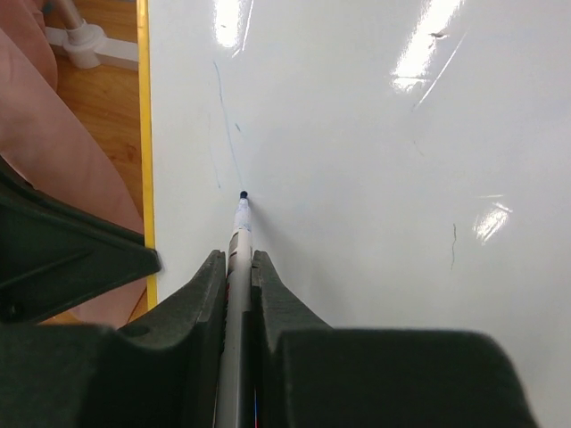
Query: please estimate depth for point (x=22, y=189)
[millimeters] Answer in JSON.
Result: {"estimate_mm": 182}
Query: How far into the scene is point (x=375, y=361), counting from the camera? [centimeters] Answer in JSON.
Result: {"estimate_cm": 3.3}
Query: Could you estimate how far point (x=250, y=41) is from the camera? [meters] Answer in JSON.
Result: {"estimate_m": 0.150}
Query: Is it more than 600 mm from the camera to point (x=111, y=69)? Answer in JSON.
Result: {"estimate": false}
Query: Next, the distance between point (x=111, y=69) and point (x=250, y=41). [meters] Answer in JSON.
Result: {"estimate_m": 0.407}
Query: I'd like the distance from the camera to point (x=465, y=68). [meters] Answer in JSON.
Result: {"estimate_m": 0.137}
